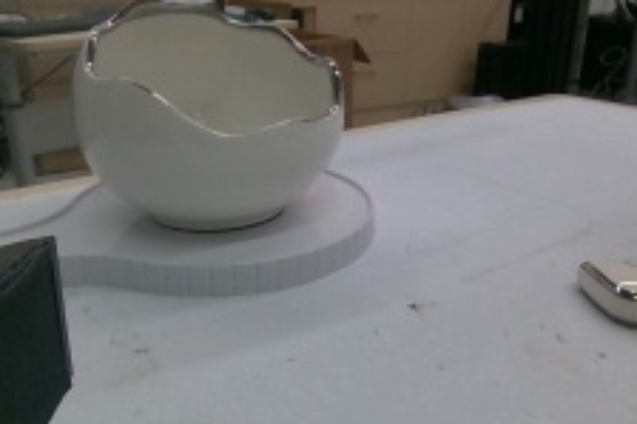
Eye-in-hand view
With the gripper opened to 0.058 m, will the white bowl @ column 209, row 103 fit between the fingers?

No.

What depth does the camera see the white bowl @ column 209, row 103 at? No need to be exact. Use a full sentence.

The distance between the camera and the white bowl @ column 209, row 103 comes out to 0.36 m.

